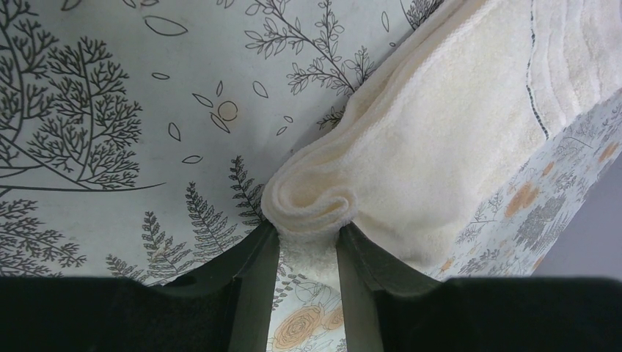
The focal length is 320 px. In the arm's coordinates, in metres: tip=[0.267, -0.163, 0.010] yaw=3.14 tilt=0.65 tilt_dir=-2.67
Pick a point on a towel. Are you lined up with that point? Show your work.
Towel: at (506, 66)
Spot straight below the gripper: (306, 220)
Error right in the picture ≈ 0.138 m
Error up in the picture ≈ 0.053 m
Picture right, in the arm's axes = (cos(yaw), sin(yaw)) = (cos(3.14), sin(3.14)) = (-1.000, 0.002)
Picture up, in the arm's axes = (-sin(yaw), cos(yaw)) = (-0.002, -1.000)
Move = error right × picture right + error up × picture up = 0.138 × (-1.000, 0.002) + 0.053 × (-0.002, -1.000) = (-0.138, -0.053) m
Target = tip + move = (0.267, -0.163) + (-0.138, -0.053) = (0.129, -0.216) m
Length of the move = √((-0.138)² + (-0.053)²) = 0.148 m
Lined up (within 0.02 m)? 0.148 ≥ 0.02, so no
